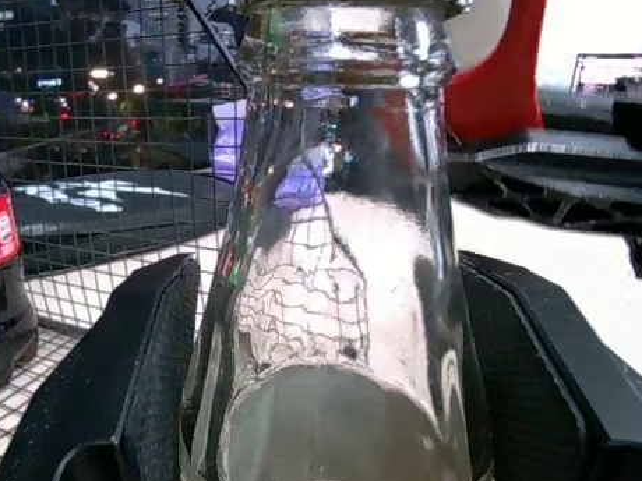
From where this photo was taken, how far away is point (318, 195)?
It's about 7.9 centimetres away.
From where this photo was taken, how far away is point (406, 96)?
It's about 7.9 centimetres away.
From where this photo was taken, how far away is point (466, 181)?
It's about 13.9 centimetres away.
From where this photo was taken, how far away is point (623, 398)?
It's about 6.5 centimetres away.
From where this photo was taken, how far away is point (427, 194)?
It's about 8.2 centimetres away.
